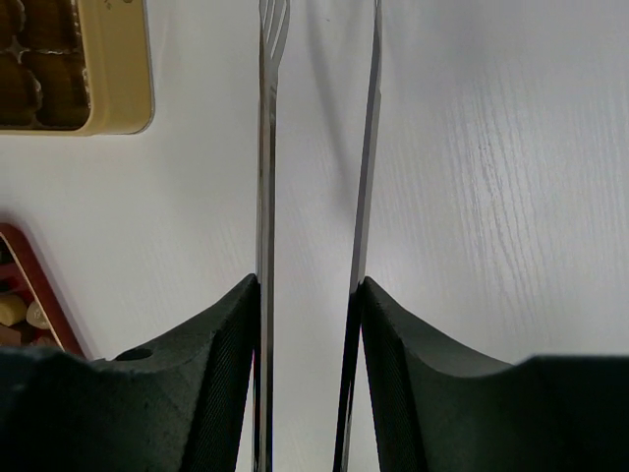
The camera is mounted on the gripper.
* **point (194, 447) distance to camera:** 70 millimetres.
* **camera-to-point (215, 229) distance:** 283 millimetres.
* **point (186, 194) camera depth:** 281 millimetres.
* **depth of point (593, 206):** 229 millimetres.
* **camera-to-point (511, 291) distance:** 253 millimetres.
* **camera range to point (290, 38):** 238 millimetres.
